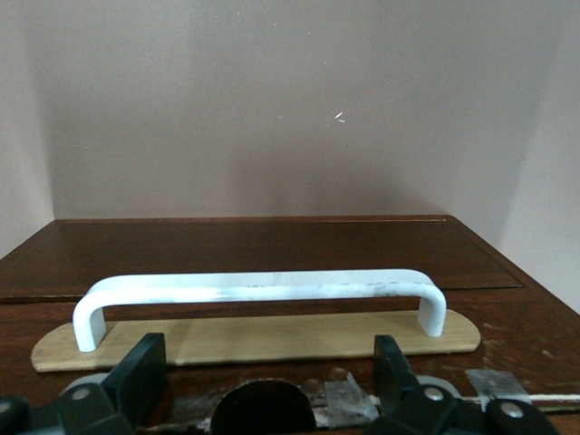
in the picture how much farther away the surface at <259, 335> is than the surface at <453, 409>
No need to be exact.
0.07 meters

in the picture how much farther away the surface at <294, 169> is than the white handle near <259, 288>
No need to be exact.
0.14 meters

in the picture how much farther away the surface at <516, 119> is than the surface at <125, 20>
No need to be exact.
0.05 meters

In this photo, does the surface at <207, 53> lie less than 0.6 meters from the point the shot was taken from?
yes

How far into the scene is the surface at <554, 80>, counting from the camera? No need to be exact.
0.28 meters

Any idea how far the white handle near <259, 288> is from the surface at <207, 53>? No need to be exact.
0.19 meters

